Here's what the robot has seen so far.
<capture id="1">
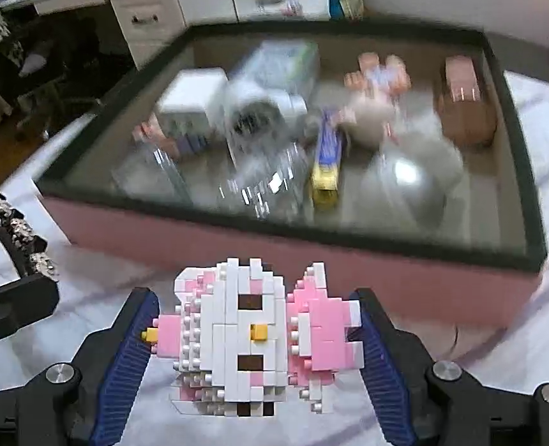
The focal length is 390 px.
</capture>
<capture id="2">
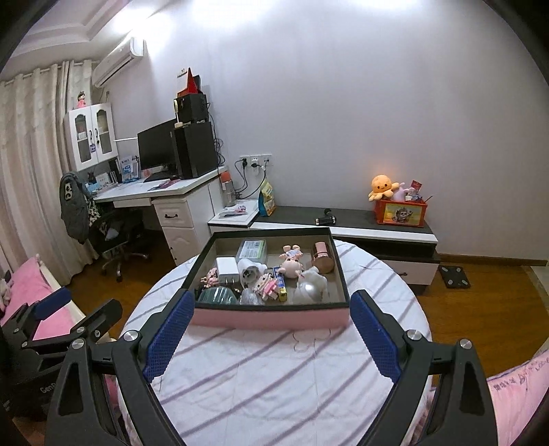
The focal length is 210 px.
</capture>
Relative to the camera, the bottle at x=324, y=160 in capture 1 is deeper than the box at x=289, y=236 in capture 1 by 7.0 cm.
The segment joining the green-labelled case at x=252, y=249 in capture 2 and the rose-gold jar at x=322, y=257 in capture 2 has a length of 15.8 cm.
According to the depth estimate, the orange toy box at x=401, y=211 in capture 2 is 110.7 cm from the camera.
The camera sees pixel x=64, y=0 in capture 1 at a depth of 114.2 cm.
